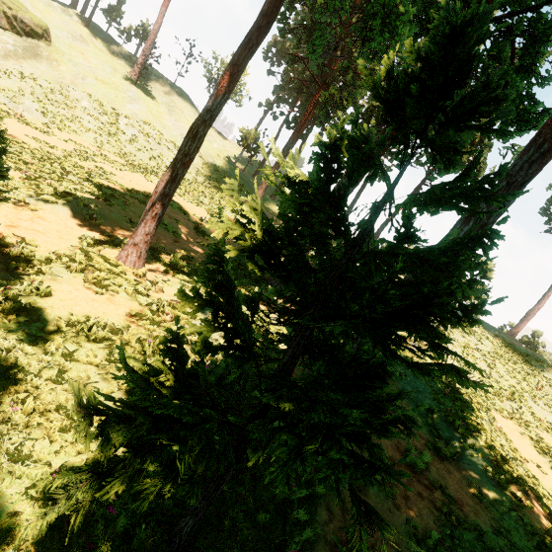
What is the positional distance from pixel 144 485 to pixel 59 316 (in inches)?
223

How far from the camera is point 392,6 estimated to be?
7.38 m

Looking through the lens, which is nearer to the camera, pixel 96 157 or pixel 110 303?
pixel 110 303

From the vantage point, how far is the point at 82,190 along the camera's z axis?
1352 cm

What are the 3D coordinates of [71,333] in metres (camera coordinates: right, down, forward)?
(-4.08, 1.15, 6.30)

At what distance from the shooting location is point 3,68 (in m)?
27.4

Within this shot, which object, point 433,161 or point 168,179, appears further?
point 168,179

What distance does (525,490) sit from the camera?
9449 mm

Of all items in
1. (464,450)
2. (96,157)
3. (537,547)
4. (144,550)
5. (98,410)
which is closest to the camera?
(98,410)

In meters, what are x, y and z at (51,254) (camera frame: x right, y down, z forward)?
(-5.98, -0.56, 8.51)

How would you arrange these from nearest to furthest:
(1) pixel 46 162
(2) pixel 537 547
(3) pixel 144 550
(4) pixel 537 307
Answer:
1. (3) pixel 144 550
2. (2) pixel 537 547
3. (1) pixel 46 162
4. (4) pixel 537 307

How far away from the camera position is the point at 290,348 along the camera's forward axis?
3.27m

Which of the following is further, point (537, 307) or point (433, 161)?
point (537, 307)

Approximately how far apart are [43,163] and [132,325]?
13.3 m

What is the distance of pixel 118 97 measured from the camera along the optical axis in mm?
34824

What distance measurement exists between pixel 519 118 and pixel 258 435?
16052 millimetres

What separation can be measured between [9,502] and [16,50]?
40.0 m

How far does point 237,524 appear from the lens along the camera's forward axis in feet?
14.5

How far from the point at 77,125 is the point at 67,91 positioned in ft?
15.7

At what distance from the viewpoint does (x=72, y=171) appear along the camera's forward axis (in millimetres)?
16173

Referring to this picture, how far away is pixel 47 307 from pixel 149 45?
43.7m

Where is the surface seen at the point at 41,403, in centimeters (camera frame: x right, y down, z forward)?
(-372, 204, 499)

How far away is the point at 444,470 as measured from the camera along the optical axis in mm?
9292
